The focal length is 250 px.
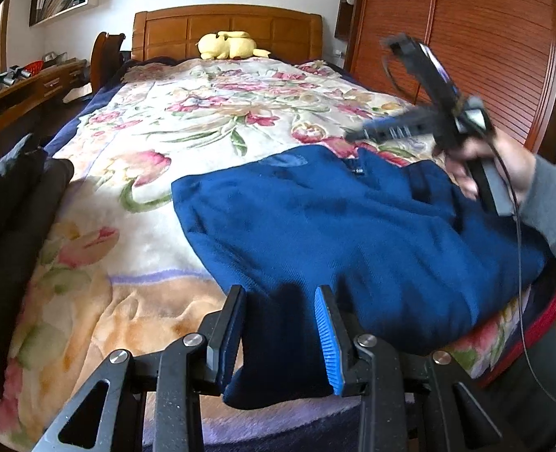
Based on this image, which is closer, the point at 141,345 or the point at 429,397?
the point at 429,397

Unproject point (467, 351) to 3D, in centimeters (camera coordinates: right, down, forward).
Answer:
(17.8, 11.6, 16.6)

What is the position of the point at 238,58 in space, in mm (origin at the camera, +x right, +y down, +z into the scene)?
(-246, -1025, 1293)

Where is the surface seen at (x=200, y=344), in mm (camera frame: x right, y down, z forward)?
(-25, 37, 71)

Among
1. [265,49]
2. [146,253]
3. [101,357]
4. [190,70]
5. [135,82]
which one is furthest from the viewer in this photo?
[265,49]

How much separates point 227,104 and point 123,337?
67.6 centimetres

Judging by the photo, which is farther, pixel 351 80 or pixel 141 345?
pixel 351 80

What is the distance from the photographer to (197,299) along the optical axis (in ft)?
0.638

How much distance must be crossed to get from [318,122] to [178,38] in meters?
1.440

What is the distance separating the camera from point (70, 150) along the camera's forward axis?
416mm

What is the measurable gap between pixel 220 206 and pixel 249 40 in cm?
152.1

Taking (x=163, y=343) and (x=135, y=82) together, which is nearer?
(x=163, y=343)

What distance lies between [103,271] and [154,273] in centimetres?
5.8

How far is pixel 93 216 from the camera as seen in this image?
10.47 inches

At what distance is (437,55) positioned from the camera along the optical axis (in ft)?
2.578

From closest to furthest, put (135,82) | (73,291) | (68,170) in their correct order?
(73,291) → (68,170) → (135,82)

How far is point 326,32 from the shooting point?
4.991 ft

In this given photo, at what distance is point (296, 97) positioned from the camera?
0.774 m

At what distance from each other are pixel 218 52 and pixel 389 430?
1667 millimetres

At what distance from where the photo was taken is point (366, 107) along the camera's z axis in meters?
0.791

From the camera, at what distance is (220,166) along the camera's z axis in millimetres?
378

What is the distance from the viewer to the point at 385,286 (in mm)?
155

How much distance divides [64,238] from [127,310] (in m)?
0.162
